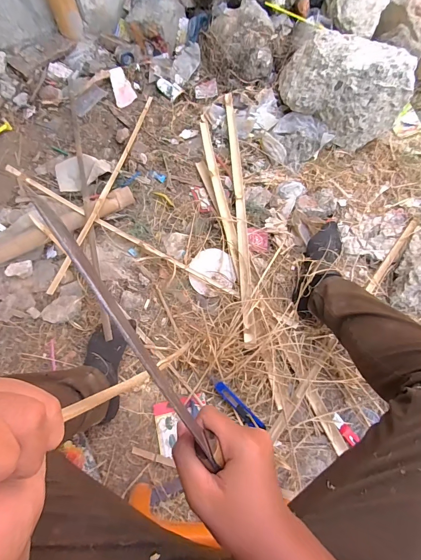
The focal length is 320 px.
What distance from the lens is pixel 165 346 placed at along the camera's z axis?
74.8cm

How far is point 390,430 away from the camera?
1.341 ft

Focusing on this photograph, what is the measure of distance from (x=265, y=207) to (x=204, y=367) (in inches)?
17.97

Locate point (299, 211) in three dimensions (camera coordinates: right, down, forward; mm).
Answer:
(239, -187, 862)

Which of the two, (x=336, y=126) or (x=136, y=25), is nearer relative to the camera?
(x=336, y=126)

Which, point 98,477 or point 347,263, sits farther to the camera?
point 347,263

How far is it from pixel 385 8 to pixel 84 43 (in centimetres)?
96.8

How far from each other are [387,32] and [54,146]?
1081mm

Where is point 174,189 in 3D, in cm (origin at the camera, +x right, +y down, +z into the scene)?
(-10.4, -26.1, 90.1)

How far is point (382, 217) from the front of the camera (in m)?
0.88

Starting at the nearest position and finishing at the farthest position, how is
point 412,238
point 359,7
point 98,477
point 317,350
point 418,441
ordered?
point 418,441 → point 98,477 → point 317,350 → point 412,238 → point 359,7

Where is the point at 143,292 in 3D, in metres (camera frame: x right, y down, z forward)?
(-0.171, 0.032, 0.801)

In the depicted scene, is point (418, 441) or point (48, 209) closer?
point (418, 441)

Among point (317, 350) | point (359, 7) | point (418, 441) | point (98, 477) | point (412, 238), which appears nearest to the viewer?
point (418, 441)

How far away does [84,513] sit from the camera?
305 millimetres

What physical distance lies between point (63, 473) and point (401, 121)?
3.903ft

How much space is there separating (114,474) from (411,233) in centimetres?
91.3

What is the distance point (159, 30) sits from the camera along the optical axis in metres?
1.02

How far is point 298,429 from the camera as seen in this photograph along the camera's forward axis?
690 mm

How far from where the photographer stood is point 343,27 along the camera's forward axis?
3.237ft

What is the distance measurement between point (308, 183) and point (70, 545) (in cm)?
91.9

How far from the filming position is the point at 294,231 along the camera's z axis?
85.5 cm

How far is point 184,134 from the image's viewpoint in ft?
3.19
